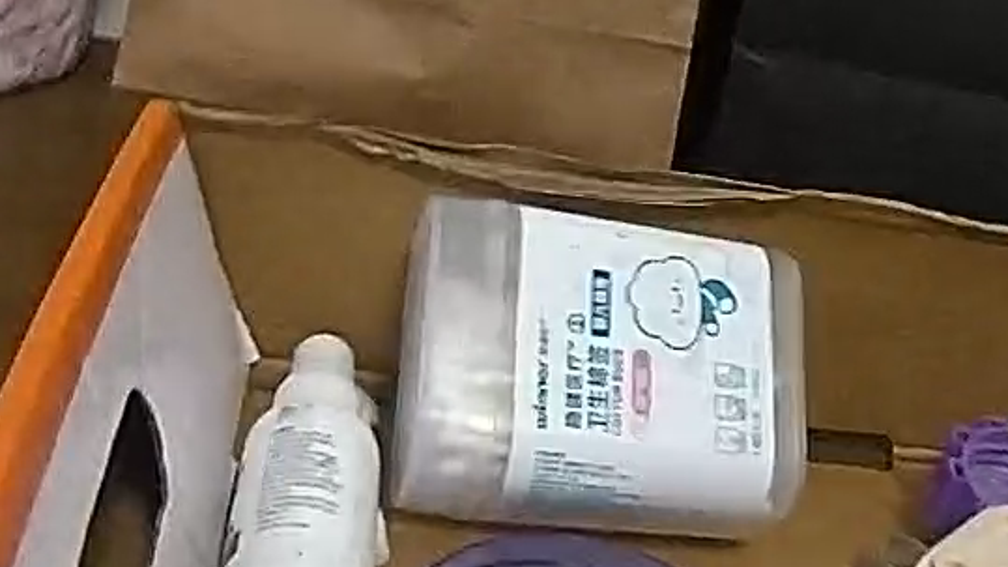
> Which side of the image would the cotton-swab tub at (604, 397) move toward on its way to the open cardboard box at (32, 478), the left or the right?
Left
> Moving the small white bottle at (300, 506) horizontally to reach the cotton-swab tub at (604, 397): right or left?
Right
> vertically in the picture, does the small white bottle at (300, 506) go down or up to reach the cotton-swab tub at (604, 397)?
Up
> If the robot picked up the open cardboard box at (32, 478) and carried it to the cotton-swab tub at (604, 397), would that object end up farther from the camera or closer to it than where it started?
Farther
